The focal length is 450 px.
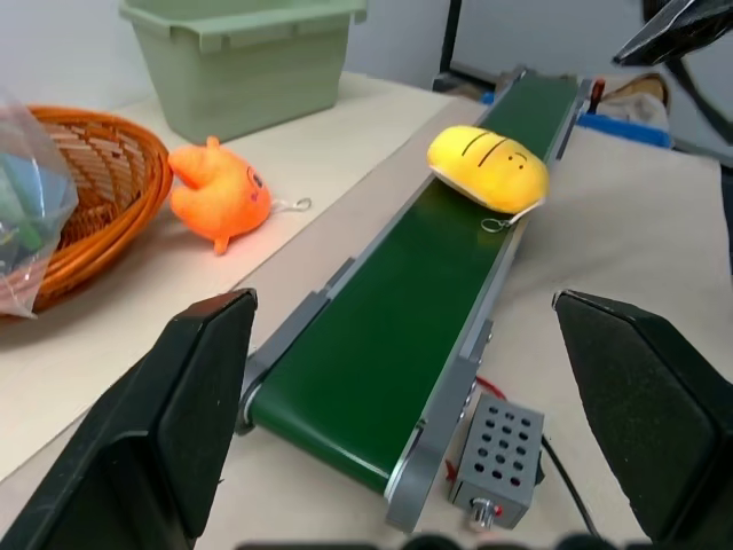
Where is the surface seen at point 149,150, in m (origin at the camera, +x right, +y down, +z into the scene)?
(-0.194, -0.112, 0.403)

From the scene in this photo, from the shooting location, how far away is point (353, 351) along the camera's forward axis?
0.809ft

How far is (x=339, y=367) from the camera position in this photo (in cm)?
23.8

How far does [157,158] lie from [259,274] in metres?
0.134

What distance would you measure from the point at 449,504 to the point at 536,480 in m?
0.051

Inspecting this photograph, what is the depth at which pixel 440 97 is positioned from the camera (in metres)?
0.762

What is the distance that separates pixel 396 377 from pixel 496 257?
0.132 m

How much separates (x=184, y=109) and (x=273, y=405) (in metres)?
0.444

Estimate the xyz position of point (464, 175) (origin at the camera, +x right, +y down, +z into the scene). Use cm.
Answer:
(7.6, -7.7, 35.0)

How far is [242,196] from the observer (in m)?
0.400

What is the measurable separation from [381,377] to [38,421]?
216 millimetres

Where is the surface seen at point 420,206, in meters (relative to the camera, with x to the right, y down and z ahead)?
(0.044, -0.056, 0.365)

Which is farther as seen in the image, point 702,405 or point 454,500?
point 454,500

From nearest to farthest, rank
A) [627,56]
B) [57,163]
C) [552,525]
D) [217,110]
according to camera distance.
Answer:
[627,56] < [552,525] < [57,163] < [217,110]

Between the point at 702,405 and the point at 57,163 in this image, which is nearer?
the point at 702,405

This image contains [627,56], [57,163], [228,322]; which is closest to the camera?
[228,322]

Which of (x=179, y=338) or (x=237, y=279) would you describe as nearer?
(x=179, y=338)

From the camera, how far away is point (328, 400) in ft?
0.734

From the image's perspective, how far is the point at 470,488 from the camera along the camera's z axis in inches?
9.25

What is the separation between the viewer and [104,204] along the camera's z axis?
1.372 feet

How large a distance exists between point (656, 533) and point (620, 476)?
1.1 cm

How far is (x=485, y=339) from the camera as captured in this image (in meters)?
0.259

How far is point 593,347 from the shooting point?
8.8 cm
